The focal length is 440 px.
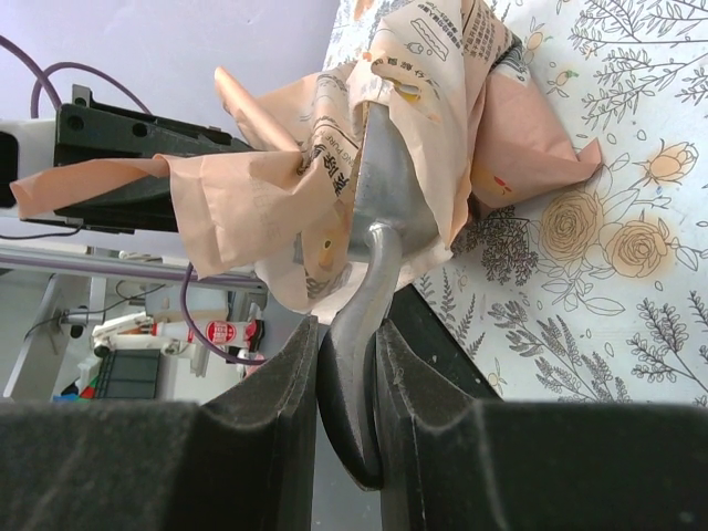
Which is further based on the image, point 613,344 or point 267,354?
point 267,354

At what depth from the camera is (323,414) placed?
0.342 ft

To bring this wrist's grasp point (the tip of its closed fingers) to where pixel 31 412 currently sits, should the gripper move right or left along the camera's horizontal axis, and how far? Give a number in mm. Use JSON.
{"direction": "left", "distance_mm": 24}

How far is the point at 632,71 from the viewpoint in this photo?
21.0cm

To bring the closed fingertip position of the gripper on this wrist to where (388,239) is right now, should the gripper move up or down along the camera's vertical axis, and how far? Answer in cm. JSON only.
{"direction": "up", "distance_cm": 3.1}

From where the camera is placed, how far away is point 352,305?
0.138 m

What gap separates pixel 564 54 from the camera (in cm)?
25.0

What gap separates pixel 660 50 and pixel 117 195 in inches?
11.08

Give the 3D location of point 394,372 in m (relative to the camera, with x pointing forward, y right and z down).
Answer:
(0.094, 0.009, 0.022)

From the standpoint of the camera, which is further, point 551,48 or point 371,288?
point 551,48

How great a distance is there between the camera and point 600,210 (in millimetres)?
217

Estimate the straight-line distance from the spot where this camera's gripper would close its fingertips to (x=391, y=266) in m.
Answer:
0.025

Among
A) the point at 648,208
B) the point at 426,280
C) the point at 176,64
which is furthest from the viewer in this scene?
the point at 176,64

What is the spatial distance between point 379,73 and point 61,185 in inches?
5.18

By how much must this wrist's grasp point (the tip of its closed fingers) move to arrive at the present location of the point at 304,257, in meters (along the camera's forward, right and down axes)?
(0.079, -0.025, -0.026)

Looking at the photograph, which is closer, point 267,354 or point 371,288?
point 371,288

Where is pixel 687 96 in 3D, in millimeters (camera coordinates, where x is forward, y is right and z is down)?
(185, 143, -75)

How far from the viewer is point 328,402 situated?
0.368 feet

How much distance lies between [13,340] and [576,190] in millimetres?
3533

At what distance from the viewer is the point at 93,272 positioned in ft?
2.582

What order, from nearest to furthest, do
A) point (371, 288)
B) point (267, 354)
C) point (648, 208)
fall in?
point (371, 288), point (648, 208), point (267, 354)

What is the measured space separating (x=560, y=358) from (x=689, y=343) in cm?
6.4

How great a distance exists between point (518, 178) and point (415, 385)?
0.187 meters

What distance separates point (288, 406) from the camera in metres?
0.074

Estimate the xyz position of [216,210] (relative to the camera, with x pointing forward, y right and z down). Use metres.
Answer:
(0.199, -0.063, -0.027)

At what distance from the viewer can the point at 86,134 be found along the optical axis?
0.235m

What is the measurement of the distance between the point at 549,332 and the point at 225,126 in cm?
69.3
